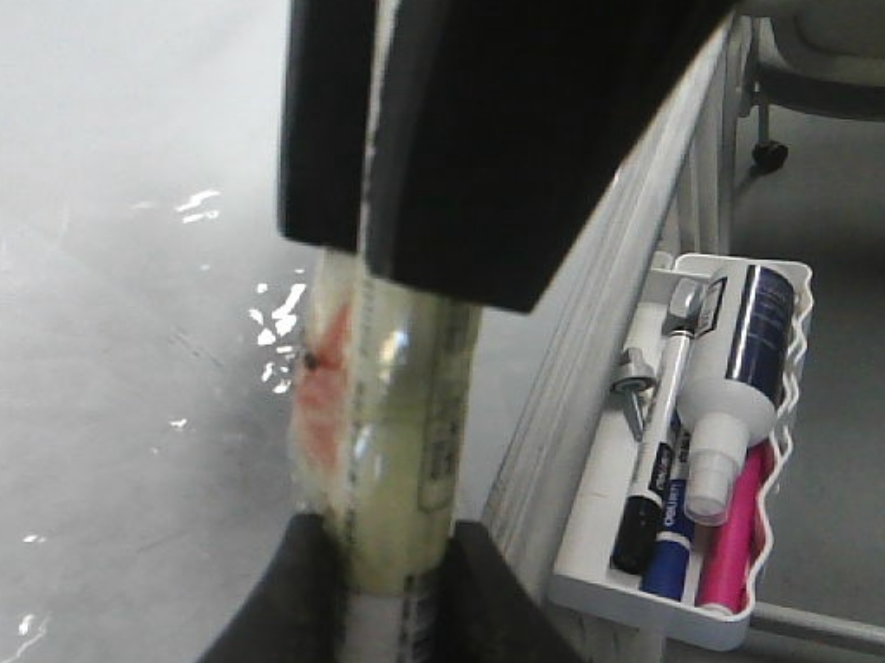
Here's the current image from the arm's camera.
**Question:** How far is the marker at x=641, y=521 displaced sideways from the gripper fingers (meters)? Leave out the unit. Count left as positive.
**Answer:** -0.113

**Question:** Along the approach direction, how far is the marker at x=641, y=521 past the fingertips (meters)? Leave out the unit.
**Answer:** 0.225

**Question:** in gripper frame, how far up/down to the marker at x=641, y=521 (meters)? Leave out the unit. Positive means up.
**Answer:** -0.134

